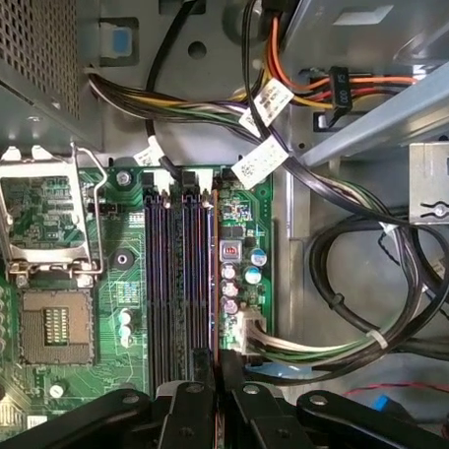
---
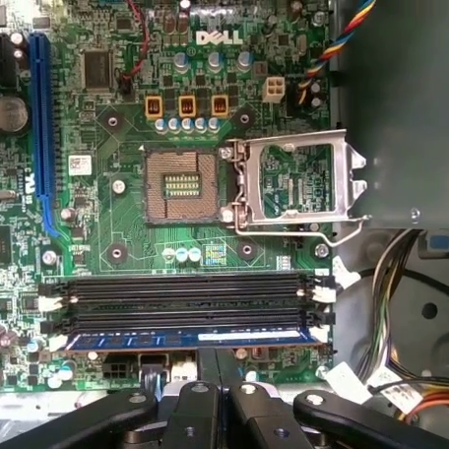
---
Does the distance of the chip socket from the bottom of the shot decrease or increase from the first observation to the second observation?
Increase.
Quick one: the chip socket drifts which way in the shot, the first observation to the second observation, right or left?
Right.
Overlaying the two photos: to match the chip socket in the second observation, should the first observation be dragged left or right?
Right.
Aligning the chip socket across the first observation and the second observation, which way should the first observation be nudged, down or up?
Up.
